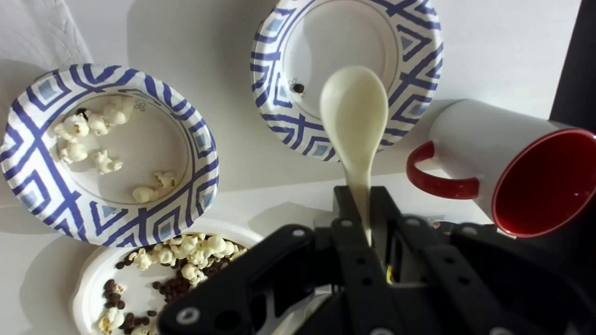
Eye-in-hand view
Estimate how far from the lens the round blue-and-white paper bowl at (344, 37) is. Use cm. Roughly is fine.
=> 28
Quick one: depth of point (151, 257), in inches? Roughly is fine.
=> 13
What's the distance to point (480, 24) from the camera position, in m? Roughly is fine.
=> 0.30
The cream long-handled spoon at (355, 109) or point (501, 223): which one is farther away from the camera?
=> point (501, 223)
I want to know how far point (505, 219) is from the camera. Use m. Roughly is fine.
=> 0.27
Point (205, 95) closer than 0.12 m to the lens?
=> no
